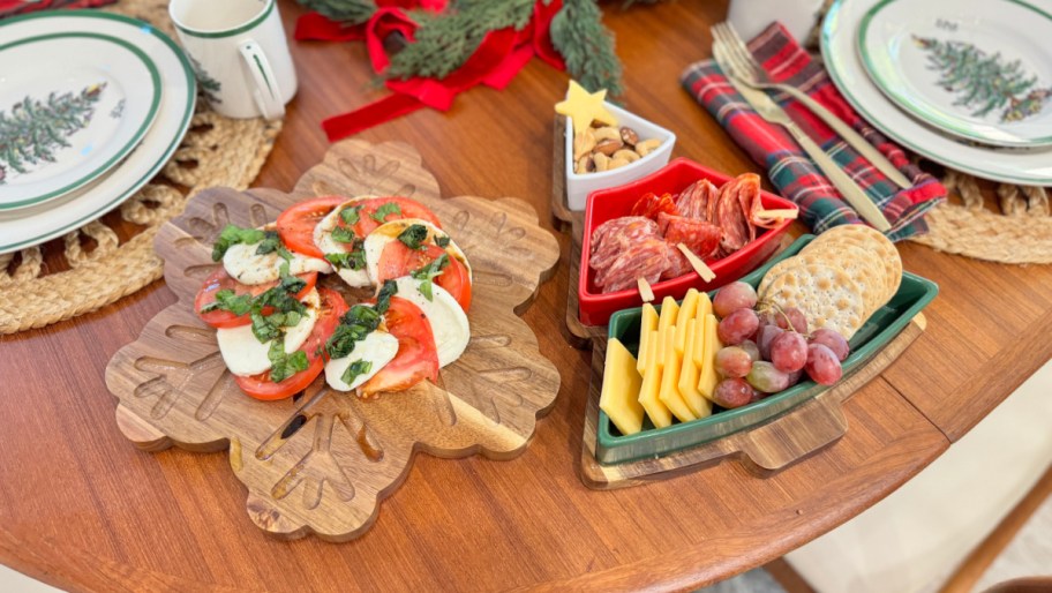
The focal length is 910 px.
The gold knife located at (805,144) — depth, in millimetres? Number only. 673
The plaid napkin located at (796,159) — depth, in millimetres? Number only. 658
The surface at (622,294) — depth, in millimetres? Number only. 555
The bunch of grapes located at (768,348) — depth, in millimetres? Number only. 522
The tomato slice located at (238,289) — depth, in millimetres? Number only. 581
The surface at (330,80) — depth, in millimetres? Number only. 755
